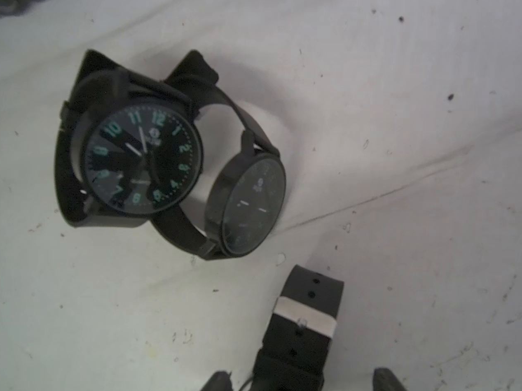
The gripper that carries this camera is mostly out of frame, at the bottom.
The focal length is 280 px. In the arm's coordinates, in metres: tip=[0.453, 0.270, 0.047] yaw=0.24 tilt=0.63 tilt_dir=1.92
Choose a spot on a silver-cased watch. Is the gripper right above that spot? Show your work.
Silver-cased watch: pixel (294, 336)
Going straight down, the gripper lands at: (300, 385)
Error right in the picture ~ -0.001 m
Error up in the picture ~ 0.016 m
Picture right, in the arm's axes = (cos(yaw), sin(yaw)) = (cos(0.24), sin(0.24)) = (0.971, 0.238)
Picture up, in the arm's axes = (-sin(yaw), cos(yaw)) = (-0.238, 0.971)
Move = error right * picture right + error up * picture up = -0.001 * (0.971, 0.238) + 0.016 * (-0.238, 0.971) = (-0.005, 0.015) m
Goal = tip + move = (0.453, 0.270) + (-0.005, 0.015) = (0.448, 0.285) m
Length of the move = sqrt((-0.005)**2 + 0.015**2) = 0.016 m
Lined up (within 0.02 m)? 0.016 < 0.02, so yes
